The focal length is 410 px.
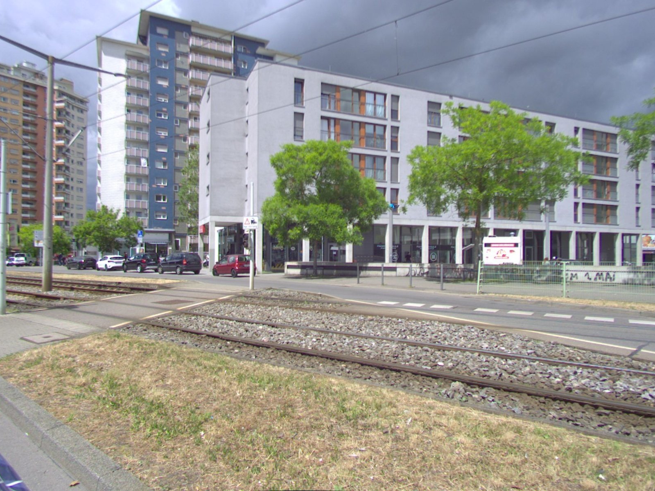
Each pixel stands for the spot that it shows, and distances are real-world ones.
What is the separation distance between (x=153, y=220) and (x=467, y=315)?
65.7 metres

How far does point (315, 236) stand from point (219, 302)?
11.0m

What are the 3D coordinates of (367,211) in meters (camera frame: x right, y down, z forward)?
(2.18, -1.84, 22.99)

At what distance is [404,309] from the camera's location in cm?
981

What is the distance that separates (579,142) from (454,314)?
534 inches

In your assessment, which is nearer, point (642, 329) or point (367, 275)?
point (642, 329)

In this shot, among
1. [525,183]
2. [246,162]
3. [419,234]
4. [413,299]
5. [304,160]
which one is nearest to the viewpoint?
[413,299]

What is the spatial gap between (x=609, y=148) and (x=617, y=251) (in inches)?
468

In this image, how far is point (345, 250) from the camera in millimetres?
35482

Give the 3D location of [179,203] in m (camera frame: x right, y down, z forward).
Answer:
(-21.40, -5.90, 58.01)

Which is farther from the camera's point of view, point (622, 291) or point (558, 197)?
point (558, 197)

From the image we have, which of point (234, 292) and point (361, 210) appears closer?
point (234, 292)

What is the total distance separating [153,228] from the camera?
66.2 metres

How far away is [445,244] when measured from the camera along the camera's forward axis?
4293cm

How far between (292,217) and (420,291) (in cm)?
1033

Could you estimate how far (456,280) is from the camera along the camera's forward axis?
1825cm

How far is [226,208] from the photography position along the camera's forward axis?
115 feet

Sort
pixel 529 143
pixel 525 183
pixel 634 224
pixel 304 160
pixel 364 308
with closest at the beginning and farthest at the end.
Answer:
pixel 364 308 → pixel 529 143 → pixel 525 183 → pixel 304 160 → pixel 634 224

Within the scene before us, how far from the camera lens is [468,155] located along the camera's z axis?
51.5ft

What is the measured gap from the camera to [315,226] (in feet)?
70.2

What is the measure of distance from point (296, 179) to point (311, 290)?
35.4 feet

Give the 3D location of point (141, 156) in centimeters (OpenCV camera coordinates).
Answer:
(-3064, -1420, 6560)

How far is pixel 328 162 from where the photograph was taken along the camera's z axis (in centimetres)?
2173
